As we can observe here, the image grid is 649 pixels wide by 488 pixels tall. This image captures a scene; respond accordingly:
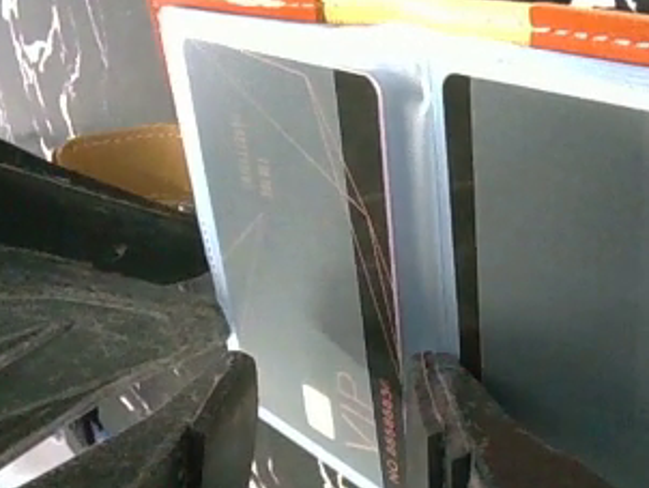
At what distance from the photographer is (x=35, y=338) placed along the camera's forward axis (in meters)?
0.171

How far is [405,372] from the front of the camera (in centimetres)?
14.5

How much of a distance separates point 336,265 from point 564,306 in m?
0.047

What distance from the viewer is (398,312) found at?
0.141 m

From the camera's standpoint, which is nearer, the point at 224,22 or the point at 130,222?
the point at 224,22

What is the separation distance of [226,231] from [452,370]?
67mm

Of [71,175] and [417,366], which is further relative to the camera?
[71,175]

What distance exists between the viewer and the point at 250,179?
0.164m

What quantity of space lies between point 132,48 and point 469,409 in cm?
15.1

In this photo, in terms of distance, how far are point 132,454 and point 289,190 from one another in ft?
0.230

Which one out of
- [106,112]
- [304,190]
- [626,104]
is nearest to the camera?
[626,104]

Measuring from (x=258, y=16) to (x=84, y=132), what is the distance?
0.140m

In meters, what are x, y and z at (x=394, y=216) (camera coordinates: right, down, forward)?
(0.011, -0.004, 0.133)

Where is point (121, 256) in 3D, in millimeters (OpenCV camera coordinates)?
(-46, 3, 197)

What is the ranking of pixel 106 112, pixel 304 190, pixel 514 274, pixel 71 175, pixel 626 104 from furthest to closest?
pixel 106 112
pixel 71 175
pixel 304 190
pixel 514 274
pixel 626 104

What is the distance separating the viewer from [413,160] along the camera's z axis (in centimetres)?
12.9

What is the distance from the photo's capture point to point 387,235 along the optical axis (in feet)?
0.448

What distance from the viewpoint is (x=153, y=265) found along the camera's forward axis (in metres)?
0.201

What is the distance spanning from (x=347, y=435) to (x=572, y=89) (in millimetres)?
91

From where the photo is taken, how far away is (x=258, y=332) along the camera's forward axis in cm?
18.2

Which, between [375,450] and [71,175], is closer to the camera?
[375,450]

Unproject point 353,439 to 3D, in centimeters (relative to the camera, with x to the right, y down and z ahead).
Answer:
(0.6, 3.9, 16.7)

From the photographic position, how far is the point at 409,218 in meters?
0.133
